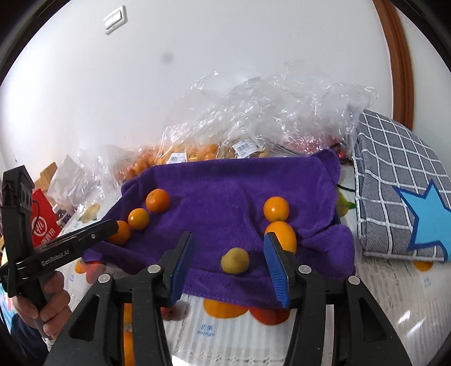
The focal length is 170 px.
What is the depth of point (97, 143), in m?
0.513
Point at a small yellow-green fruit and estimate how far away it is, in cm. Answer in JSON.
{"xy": [234, 260], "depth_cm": 15.2}
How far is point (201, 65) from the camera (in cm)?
35.1
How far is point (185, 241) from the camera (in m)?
0.098
